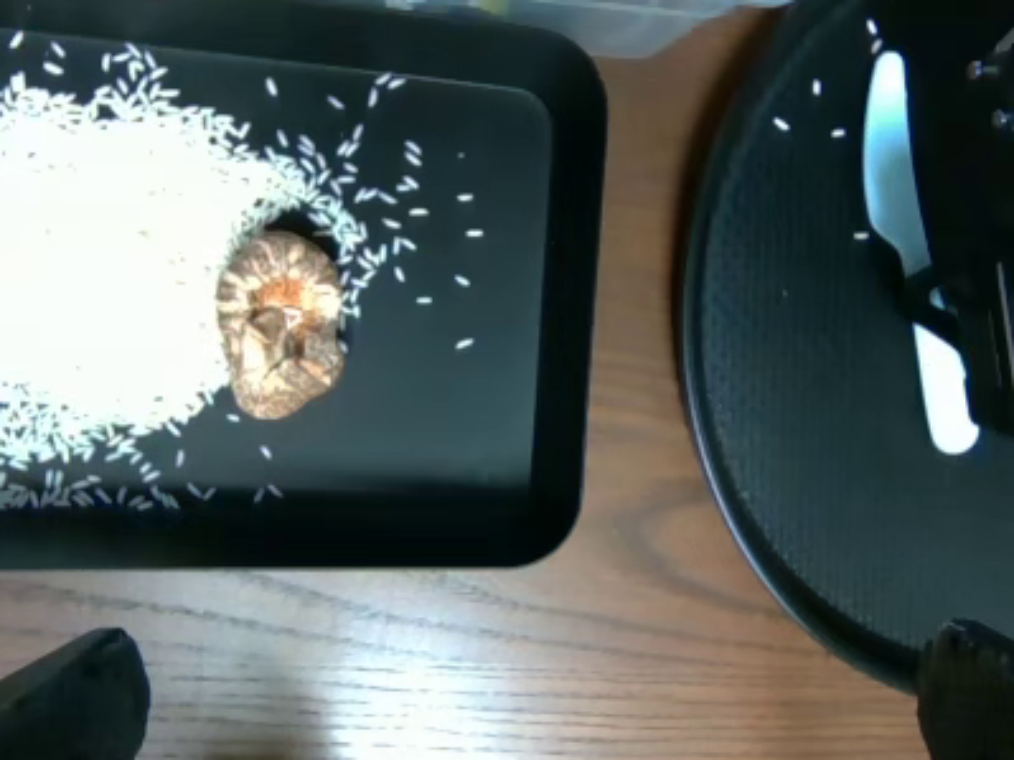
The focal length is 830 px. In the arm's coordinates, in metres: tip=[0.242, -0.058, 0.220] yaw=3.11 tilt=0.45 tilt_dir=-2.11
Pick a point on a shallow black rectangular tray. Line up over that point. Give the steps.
Shallow black rectangular tray: pixel (430, 461)
Where the gripper would land: (396, 422)
Gap right in the picture: about 0.013 m
Gap up in the picture: about -0.016 m
Picture right, in the arm's axes = (cos(yaw), sin(yaw)) = (cos(3.11), sin(3.11)) = (-1.000, 0.032)
Picture up, in the arm's axes = (-sin(yaw), cos(yaw)) = (-0.032, -1.000)
Move = gap right * picture right + gap up * picture up = 0.013 * (-1.000, 0.032) + (-0.016) * (-0.032, -1.000) = (-0.012, 0.016) m
Goal = tip + move = (0.242, -0.058) + (-0.012, 0.016) = (0.230, -0.042) m
Length of the move = sqrt((-0.012)^2 + 0.016^2) = 0.02000 m
Lined up before the move (within 0.02 m)? 0.02000 >= 0.02, so no
